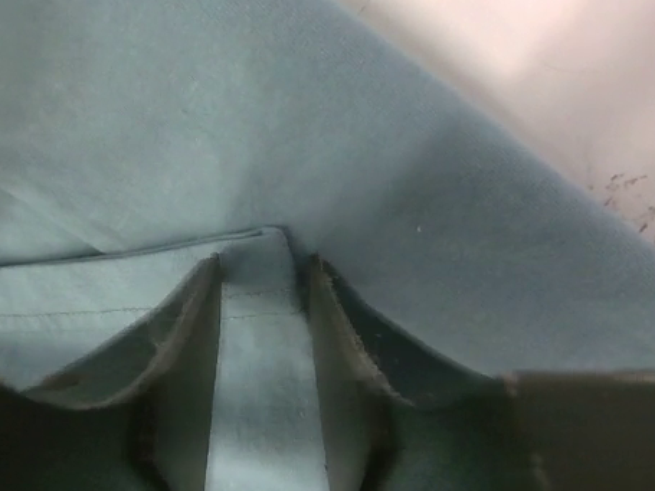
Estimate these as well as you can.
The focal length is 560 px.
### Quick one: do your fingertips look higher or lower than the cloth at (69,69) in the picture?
lower

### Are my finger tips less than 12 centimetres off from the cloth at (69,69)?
yep

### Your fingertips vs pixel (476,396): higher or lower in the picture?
higher

